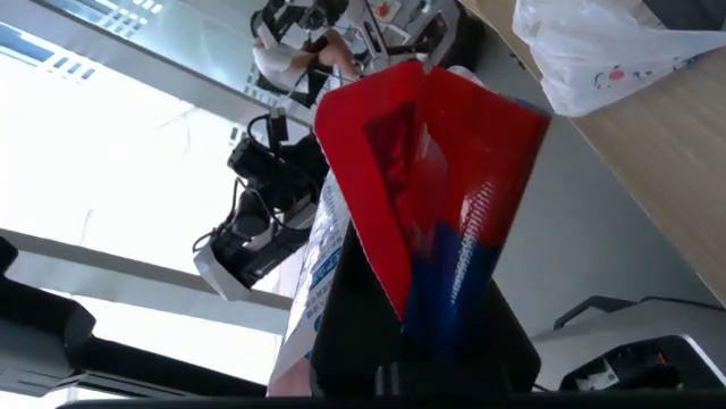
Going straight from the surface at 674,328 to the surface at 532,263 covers 61.1 centimetres.
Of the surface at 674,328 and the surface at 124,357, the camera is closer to the surface at 124,357.
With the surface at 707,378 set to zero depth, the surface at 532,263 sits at 66.0 centimetres.
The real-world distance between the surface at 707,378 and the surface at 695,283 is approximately 30.9 centimetres.
